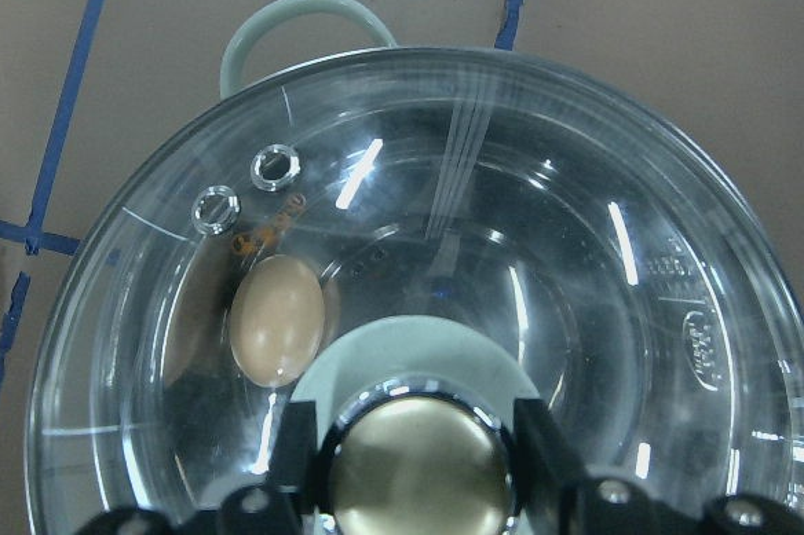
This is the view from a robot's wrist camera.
### I need to know whether the egg near column 276, row 315 is less than 30cm from the hand's fingertips. Return a boolean.
true

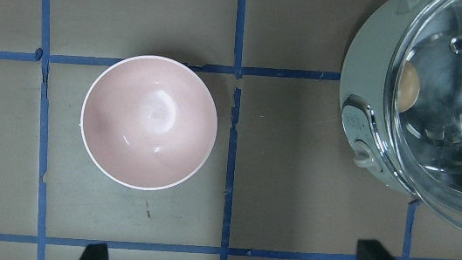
### I need to know whether the pot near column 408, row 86 is less than 70cm from the hand's fingertips. Return a boolean.
true

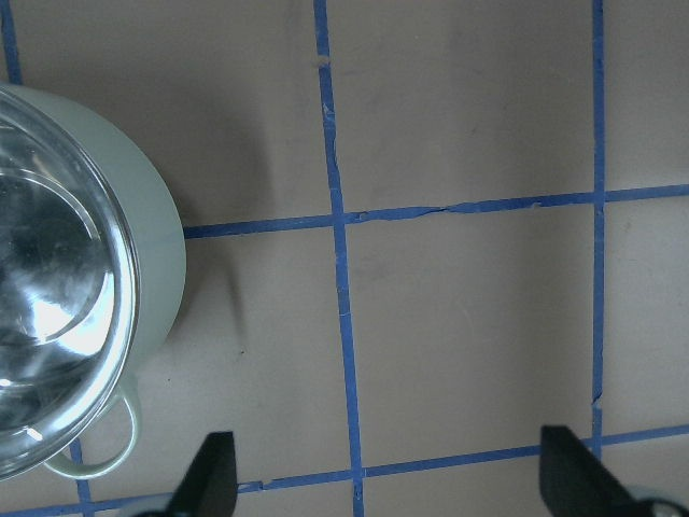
### I need to know whether the pot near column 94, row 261 is less than 40cm from the hand's fingertips. Return a boolean.
true

